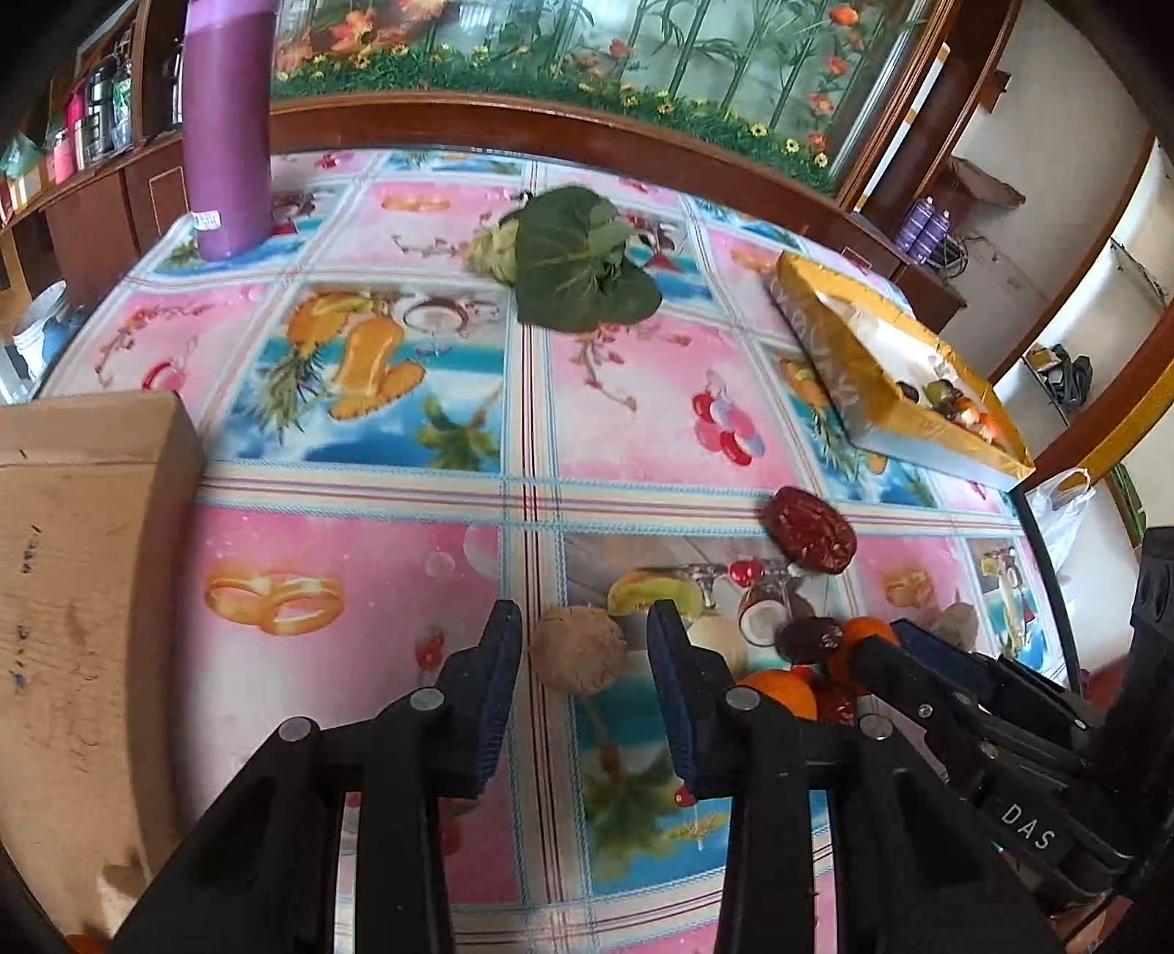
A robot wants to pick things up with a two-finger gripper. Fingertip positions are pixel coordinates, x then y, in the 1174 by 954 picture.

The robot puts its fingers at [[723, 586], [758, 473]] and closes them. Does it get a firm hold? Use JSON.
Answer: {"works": false, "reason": "slips"}

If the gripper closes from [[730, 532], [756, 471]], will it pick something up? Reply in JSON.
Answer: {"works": false, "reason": "slips"}

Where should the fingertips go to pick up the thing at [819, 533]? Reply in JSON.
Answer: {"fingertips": [[768, 591], [787, 479]]}

